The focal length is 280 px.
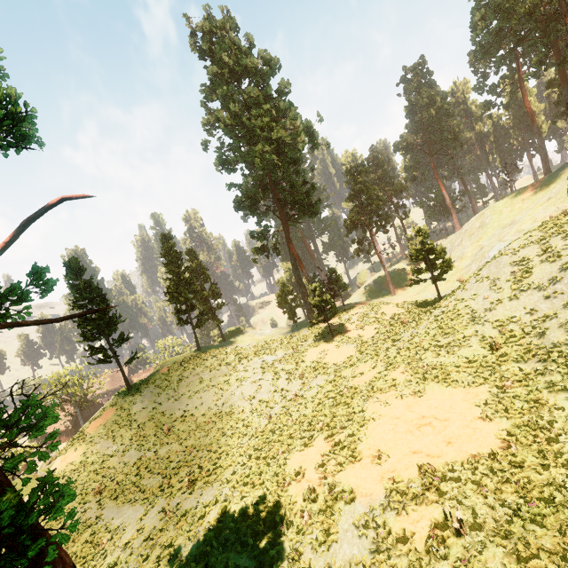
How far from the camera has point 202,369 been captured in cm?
3334

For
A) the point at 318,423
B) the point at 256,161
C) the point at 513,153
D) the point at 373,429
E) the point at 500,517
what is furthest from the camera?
the point at 513,153

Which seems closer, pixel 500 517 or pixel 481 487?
pixel 500 517

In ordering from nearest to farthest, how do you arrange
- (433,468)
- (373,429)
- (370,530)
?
(370,530)
(433,468)
(373,429)

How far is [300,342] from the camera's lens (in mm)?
33406

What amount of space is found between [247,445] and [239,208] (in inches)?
1060

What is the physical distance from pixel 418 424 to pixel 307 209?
28853 millimetres

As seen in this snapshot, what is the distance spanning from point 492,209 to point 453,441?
5010 centimetres

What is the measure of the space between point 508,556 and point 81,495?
87.9ft

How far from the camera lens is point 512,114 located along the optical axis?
66562 mm

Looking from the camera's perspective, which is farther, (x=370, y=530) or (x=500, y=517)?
(x=370, y=530)

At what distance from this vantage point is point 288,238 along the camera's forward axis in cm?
3697

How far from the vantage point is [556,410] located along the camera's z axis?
10281 mm

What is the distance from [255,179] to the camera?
37.4 metres

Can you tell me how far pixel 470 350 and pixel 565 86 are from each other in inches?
1962

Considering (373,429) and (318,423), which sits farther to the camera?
(318,423)

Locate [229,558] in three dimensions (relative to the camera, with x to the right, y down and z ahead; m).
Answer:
(-2.13, 10.70, 11.06)

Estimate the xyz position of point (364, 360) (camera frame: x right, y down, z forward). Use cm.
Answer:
(646, 618, 2286)

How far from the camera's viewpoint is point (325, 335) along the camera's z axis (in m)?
32.0

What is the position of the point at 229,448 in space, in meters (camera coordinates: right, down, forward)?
(-3.88, 11.69, 20.17)

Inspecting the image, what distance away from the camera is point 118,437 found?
2723 cm

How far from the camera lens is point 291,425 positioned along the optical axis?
60.3 feet

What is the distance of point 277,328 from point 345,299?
27.7 m
